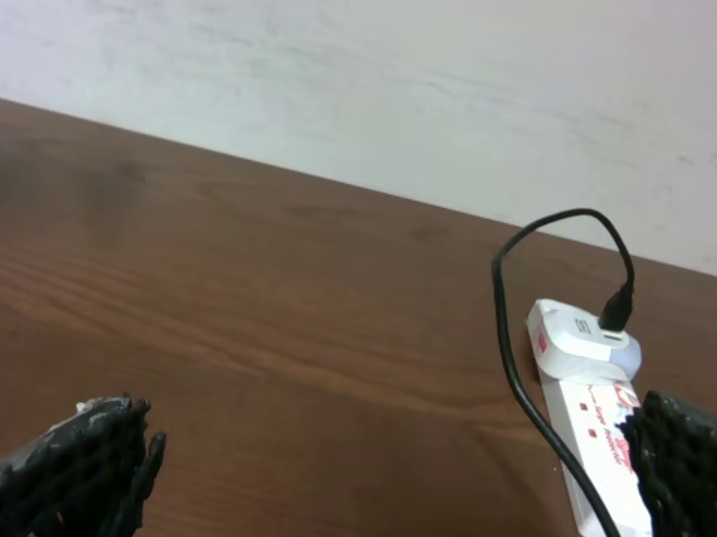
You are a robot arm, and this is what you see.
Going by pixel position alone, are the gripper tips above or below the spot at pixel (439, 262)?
Below
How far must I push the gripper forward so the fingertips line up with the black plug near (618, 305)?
About 0.221 metres
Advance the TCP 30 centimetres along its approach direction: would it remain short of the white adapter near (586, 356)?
No
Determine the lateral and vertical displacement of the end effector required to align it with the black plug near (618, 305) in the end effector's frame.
0.163 metres right and 0.092 metres down
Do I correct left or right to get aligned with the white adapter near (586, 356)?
Right
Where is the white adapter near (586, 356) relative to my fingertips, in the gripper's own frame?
0.137 metres right, 0.120 metres down and 0.200 metres forward
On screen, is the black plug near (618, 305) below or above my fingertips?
Above
